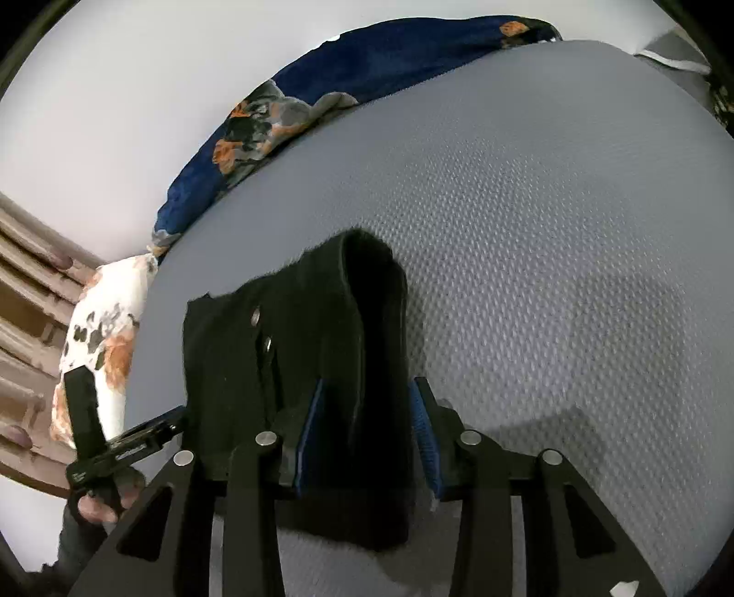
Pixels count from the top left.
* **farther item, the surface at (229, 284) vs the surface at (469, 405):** the surface at (229, 284)
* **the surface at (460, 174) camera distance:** 0.210 m
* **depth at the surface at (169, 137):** 0.441 m
